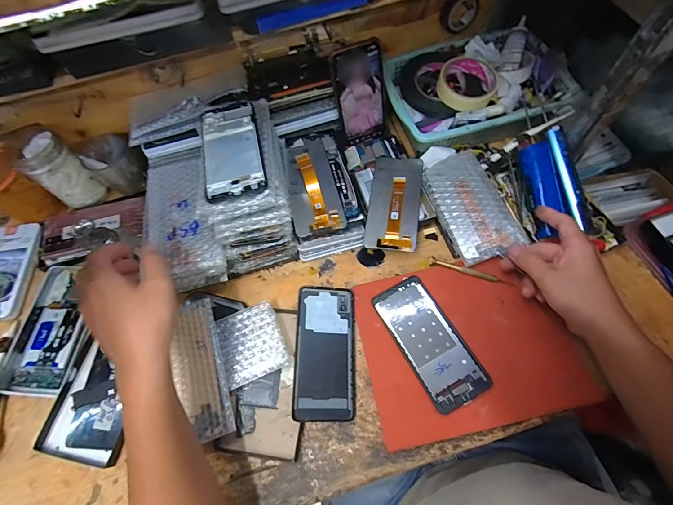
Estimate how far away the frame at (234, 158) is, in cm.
41.1
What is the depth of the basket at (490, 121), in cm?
54.7
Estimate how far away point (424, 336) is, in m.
0.413
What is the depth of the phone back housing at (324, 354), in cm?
42.0
